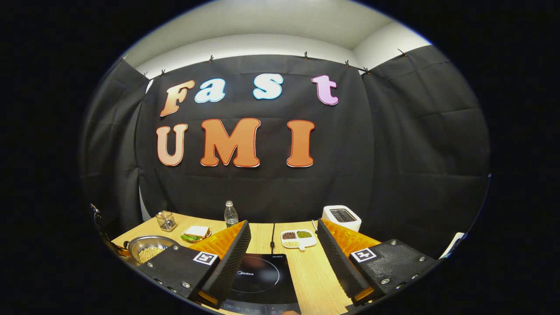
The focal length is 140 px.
Please report the distance between the lens and pixel 304,209.

approx. 80.4 cm

Is pixel 296,130 nearer than 30 cm to the camera or not?

no

Range to pixel 324,166?

approx. 81.0 cm

What is the depth value of pixel 241,78?

approx. 73.8 cm

What's the distance to pixel 280,199 from the camera position?

approx. 79.1 cm

Determine whether pixel 212,199 is located at a distance greater than 150 cm from the camera.

no

So how far is pixel 241,78 from pixel 280,199?

approx. 90.8 cm

